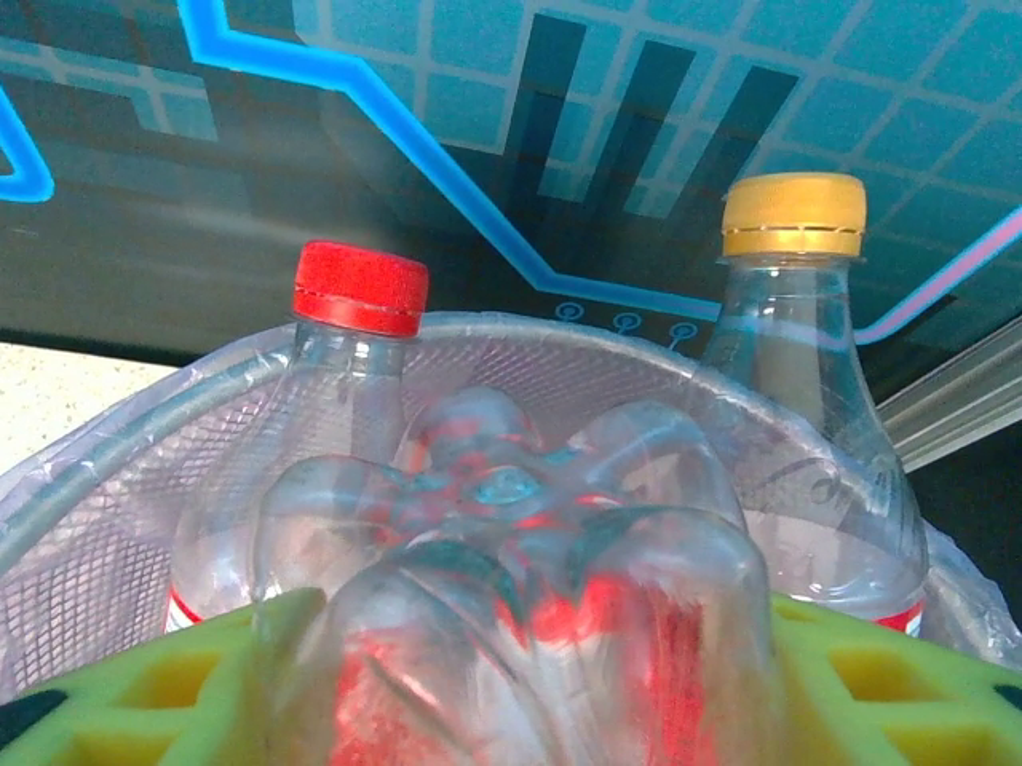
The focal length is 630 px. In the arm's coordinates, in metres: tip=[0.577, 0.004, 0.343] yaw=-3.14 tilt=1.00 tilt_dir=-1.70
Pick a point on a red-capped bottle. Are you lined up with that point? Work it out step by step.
Red-capped bottle: pixel (360, 399)
Going straight down, the gripper lands at: (522, 621)
Gap right in the image ≈ -0.031 m
Gap up in the image ≈ 0.058 m
Image right, in the arm's axes = (cos(yaw), sin(yaw)) = (cos(-3.14), sin(-3.14)) = (-1.000, -0.002)
Image up, in the arm's axes = (-sin(yaw), cos(yaw)) = (0.002, -1.000)
Move = gap right × image right + gap up × image up = -0.031 × (-1.000, -0.002) + 0.058 × (0.002, -1.000) = (0.031, -0.058) m
New position = tip + move = (0.577, 0.004) + (0.031, -0.058) = (0.608, -0.054) m
Length of the move = √(0.031² + (-0.058)²) = 0.066 m
Lined up (within 0.02 m)? 0.066 ≥ 0.02, so no
